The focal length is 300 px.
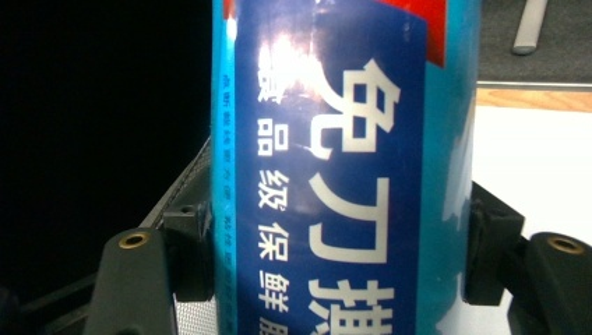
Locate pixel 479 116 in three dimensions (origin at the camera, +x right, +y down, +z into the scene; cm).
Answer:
(21.1, -5.8, 34.6)

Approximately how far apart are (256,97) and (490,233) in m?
0.06

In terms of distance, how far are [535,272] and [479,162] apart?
29.5 centimetres

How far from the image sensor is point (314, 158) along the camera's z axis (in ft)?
0.19

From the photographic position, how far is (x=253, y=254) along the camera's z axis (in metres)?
0.06

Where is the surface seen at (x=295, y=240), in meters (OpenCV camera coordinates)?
(0.000, 0.015, 0.060)

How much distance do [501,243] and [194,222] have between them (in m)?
0.07

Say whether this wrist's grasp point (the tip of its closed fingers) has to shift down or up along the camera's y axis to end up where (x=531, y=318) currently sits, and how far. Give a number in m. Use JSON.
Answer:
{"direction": "down", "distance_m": 0.025}

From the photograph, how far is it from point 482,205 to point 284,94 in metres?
0.06

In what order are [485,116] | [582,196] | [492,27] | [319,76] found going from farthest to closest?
[492,27] > [485,116] > [582,196] > [319,76]

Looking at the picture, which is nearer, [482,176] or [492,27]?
[482,176]

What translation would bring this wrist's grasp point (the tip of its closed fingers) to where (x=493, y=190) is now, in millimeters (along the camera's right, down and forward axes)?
(185, 16, 182)

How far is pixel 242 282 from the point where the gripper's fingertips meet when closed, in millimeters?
54

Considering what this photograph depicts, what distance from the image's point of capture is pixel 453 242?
0.07 m

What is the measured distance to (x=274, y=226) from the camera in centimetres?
6.1

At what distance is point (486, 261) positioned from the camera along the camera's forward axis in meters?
0.07

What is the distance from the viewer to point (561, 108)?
0.32 meters

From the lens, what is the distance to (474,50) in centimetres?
6.3

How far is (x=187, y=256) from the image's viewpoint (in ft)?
0.24

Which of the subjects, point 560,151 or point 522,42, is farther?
point 522,42

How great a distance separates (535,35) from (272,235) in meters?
1.50

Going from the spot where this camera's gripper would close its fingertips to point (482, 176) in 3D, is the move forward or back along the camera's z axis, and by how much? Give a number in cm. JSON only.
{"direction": "forward", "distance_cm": 19.4}

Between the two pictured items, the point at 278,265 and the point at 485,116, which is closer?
the point at 278,265

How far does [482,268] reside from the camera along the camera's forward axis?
0.07 m

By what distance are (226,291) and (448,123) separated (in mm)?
59

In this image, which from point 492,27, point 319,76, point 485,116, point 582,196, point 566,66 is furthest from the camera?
point 492,27

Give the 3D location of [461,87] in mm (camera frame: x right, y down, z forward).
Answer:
(33, -16, 60)
